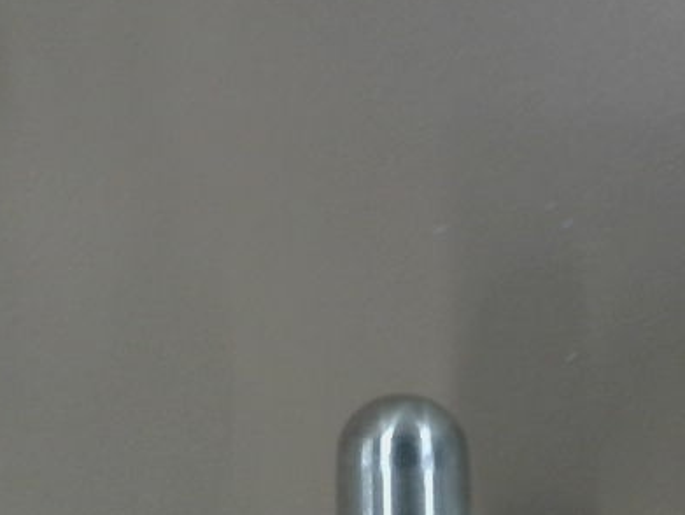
**Question:** How far are the spot at pixel column 430, row 366 and the spot at pixel column 205, row 472 from each other (centimeters)?
**Answer:** 6.4 centimetres

**Question:** How much distance separates the camera from the spot at pixel column 430, row 366 (centimeters)?
**Answer:** 21.5 centimetres

**Question:** For this image, is the spot at pixel column 489, row 321 less than 40 centimetres away from the camera?
**Answer:** yes

**Question:** Say the depth of the spot at pixel column 274, row 186. I need it in centimeters.
**Answer:** 22.1 centimetres

**Question:** Depth to the spot at pixel column 205, row 472, please. I need it in centimeters.
**Answer:** 20.6 centimetres

